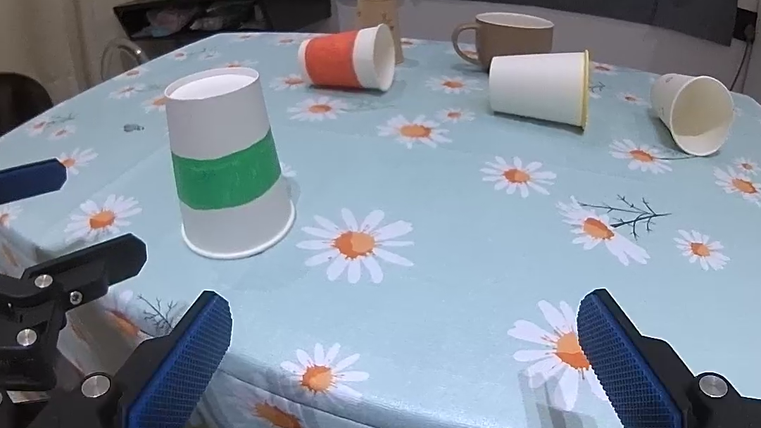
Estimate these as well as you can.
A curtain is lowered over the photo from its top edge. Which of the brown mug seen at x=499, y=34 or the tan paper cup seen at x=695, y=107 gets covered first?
the brown mug
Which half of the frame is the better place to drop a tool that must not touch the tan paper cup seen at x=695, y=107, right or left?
left
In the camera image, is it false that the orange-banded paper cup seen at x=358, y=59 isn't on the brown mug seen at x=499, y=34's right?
no
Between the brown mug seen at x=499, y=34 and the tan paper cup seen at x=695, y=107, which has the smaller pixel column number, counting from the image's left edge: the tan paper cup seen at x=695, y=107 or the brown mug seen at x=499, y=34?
the brown mug
